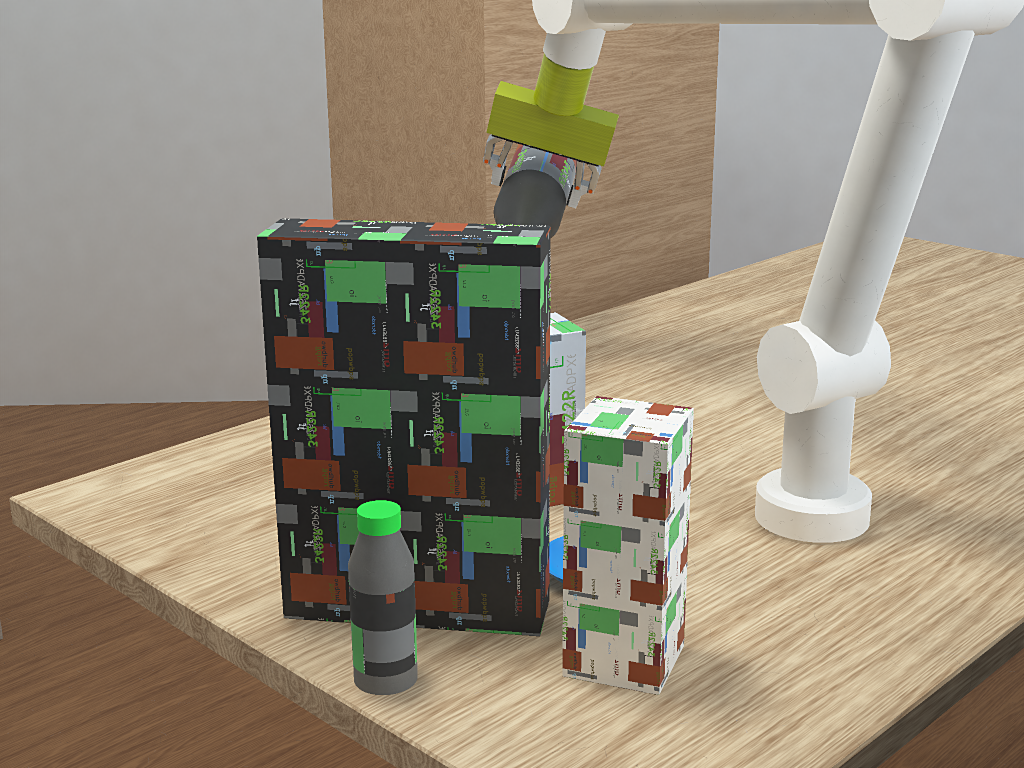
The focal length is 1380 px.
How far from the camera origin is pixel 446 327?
0.98 meters

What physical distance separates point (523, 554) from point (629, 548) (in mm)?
113

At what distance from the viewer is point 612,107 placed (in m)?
2.33

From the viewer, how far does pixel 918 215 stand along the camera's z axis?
3934mm

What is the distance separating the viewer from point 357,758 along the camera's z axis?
7.752 feet

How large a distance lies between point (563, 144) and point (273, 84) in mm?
2422

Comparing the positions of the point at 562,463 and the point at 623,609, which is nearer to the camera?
the point at 623,609

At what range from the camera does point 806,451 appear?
1.19 metres

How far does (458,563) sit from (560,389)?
0.25 metres

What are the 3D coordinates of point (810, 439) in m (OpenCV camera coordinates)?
(0.257, 0.048, 1.183)

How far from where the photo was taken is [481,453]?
39.58 inches

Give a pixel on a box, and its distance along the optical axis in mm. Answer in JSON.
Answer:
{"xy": [412, 411], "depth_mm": 1002}

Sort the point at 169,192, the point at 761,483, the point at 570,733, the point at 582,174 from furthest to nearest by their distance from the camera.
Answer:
the point at 169,192 → the point at 582,174 → the point at 761,483 → the point at 570,733

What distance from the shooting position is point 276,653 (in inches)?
40.51

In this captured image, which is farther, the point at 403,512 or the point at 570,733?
the point at 403,512

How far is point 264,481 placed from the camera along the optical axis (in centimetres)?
133.1

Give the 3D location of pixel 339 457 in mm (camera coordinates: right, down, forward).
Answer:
(-128, 55, 1024)

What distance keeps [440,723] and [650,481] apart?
8.65 inches
